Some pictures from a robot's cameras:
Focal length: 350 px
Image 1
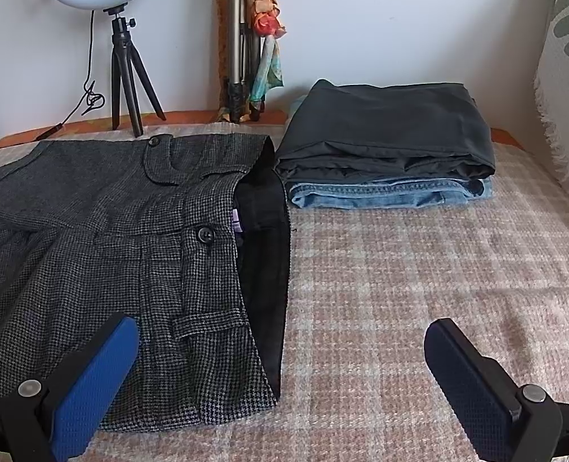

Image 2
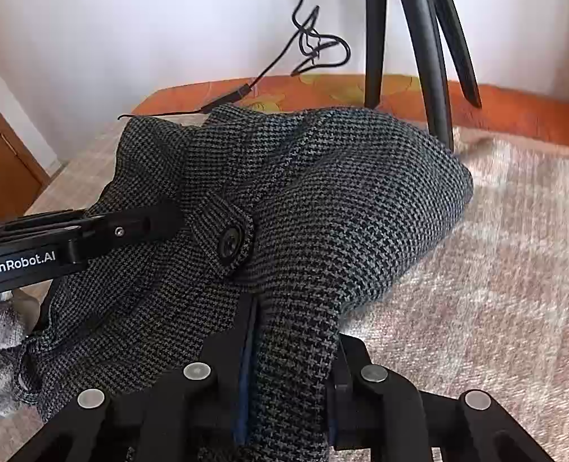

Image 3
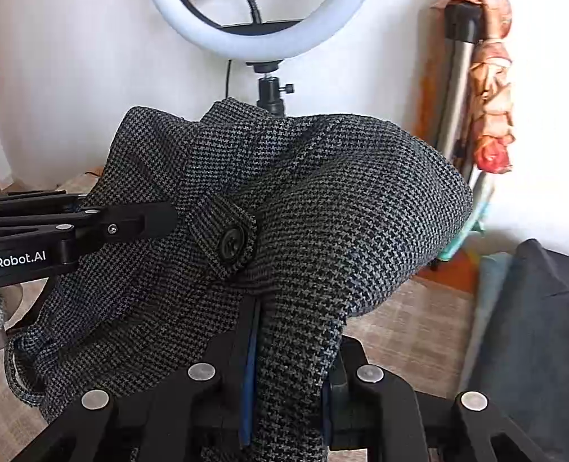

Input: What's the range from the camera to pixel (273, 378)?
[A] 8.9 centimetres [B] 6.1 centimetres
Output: A
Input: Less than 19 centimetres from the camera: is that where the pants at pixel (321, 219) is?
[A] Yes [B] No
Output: A
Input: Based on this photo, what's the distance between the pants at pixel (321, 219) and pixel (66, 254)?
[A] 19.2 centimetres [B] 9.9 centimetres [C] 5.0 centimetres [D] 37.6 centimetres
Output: B
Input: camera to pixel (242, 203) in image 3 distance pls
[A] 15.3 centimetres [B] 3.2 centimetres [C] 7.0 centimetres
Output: A
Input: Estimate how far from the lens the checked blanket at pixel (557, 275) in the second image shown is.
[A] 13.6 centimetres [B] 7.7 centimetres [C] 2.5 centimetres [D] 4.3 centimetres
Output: A
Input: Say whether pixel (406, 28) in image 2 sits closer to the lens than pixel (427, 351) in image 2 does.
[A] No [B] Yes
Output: A
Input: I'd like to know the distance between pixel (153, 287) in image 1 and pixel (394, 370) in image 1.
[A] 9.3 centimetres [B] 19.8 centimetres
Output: B
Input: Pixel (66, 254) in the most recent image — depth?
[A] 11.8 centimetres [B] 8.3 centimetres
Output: A
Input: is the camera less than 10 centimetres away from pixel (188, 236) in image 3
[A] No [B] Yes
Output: A
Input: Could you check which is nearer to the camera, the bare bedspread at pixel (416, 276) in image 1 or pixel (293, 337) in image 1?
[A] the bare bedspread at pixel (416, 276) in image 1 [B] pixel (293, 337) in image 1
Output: B
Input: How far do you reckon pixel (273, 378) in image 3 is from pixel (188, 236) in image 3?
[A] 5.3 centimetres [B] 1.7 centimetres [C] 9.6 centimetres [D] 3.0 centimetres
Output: C
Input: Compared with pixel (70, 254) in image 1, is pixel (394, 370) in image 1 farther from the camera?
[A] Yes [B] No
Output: B
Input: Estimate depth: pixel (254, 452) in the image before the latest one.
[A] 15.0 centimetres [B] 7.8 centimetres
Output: B
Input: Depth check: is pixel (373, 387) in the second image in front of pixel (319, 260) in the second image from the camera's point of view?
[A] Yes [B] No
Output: A
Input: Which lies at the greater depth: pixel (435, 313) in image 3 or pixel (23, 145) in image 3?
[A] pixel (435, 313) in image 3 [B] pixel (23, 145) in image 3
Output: B
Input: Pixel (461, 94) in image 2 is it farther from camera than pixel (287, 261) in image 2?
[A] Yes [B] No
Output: A
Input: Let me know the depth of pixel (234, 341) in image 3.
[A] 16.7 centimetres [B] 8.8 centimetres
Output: B
